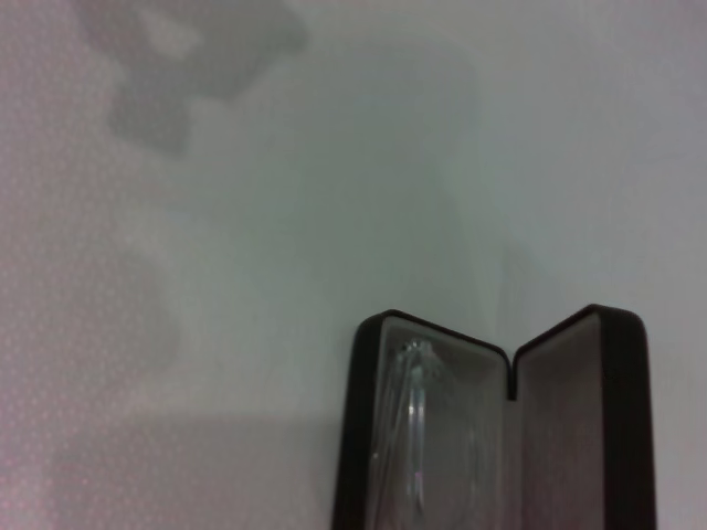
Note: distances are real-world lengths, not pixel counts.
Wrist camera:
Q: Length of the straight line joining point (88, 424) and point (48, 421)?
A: 9 millimetres
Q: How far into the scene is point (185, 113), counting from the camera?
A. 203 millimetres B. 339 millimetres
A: A.
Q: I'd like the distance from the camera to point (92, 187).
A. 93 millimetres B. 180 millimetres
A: B.
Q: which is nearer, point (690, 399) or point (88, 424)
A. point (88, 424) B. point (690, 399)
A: A.
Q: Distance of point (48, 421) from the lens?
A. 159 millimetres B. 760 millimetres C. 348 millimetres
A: A.
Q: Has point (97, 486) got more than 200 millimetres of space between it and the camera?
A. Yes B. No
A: B.
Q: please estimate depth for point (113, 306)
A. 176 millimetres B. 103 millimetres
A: A.
